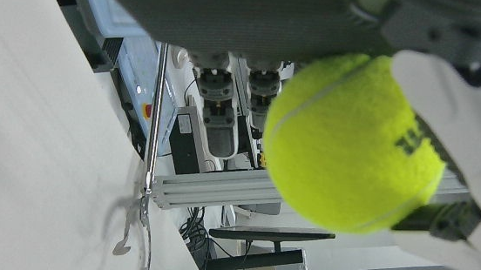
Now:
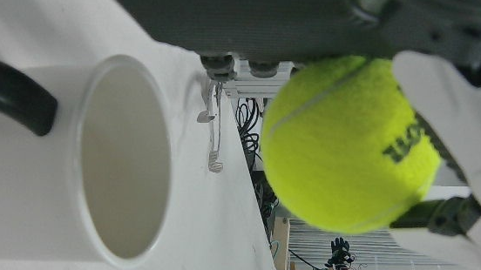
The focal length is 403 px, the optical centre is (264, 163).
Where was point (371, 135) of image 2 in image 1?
moved
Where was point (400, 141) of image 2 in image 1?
moved
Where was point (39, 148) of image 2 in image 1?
out of view
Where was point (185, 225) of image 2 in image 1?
out of view
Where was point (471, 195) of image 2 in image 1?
on the gripper
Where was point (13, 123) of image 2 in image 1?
out of view
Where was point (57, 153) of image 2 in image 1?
out of view
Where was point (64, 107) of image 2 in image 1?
out of view
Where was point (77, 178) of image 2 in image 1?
out of view
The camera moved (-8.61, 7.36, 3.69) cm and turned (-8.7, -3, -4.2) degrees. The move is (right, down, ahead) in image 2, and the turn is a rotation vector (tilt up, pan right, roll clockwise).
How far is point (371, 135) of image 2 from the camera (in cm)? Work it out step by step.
Match in image 1: it moved, so can't triangulate
Depth by eye ≈ 11.6 cm
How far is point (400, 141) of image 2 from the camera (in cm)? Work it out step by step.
Match in image 1: it moved, so can't triangulate
Depth by eye ≈ 11.7 cm
